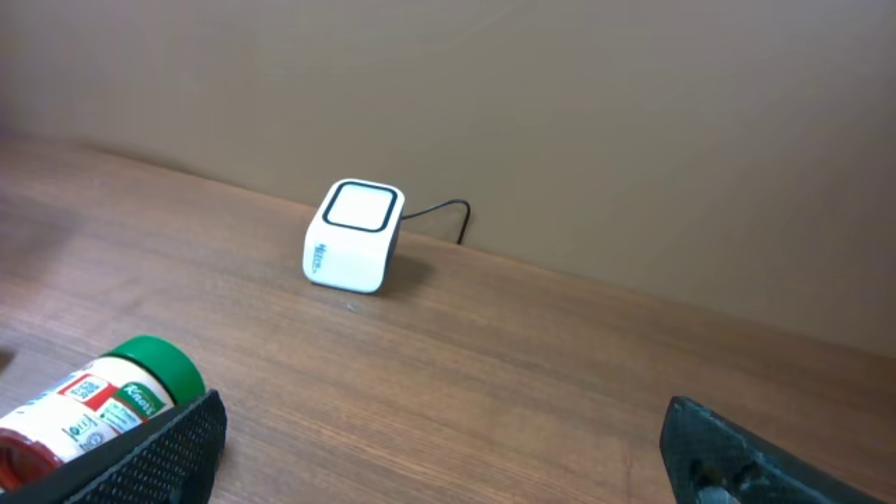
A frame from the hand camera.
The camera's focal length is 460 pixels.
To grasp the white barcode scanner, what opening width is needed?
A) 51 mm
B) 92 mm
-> B
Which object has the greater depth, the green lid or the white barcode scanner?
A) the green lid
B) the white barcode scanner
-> B
